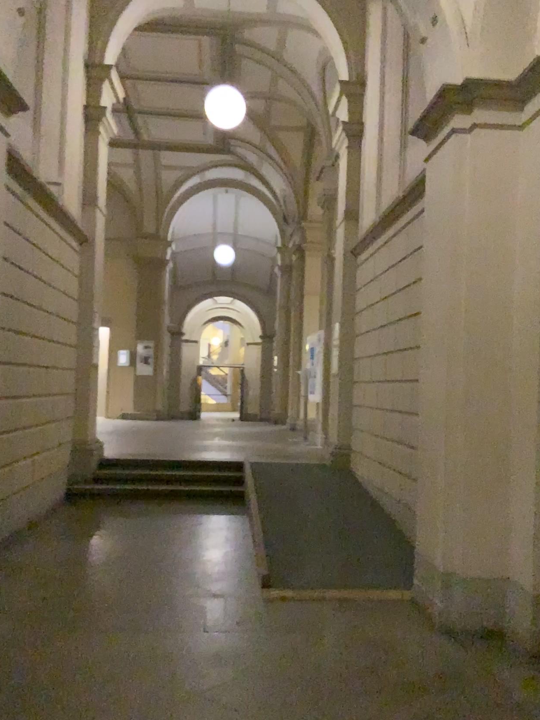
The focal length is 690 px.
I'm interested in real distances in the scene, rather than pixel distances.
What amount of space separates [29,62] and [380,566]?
13.7ft

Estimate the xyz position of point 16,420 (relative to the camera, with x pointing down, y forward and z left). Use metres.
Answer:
(0.43, 4.93, 1.79)

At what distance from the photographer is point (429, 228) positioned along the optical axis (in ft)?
13.9

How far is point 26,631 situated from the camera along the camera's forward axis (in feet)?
11.8

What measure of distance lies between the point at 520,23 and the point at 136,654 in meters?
3.92

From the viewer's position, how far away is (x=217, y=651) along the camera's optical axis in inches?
135

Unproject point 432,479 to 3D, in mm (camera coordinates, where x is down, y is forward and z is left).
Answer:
(699, 4056, -955)

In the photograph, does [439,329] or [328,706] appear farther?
[439,329]

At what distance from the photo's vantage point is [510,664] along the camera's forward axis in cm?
339

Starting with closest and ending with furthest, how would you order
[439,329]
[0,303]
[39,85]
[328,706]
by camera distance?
[328,706]
[439,329]
[0,303]
[39,85]

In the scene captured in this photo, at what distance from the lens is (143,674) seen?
3.15m

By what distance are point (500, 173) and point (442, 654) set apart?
258cm

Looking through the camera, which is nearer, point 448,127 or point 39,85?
point 448,127

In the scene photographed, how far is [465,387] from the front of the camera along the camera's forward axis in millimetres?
3931

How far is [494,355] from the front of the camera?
12.5 feet

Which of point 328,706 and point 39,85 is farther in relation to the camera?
point 39,85

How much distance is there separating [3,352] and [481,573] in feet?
10.6

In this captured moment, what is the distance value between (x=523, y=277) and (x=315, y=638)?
7.21ft

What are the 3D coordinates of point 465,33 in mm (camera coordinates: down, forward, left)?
(-1884, 4005, -1127)

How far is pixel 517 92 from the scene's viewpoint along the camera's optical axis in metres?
3.76

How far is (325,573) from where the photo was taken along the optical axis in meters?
4.76

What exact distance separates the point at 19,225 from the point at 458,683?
3880mm

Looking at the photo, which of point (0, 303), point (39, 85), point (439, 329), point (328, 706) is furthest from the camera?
point (39, 85)
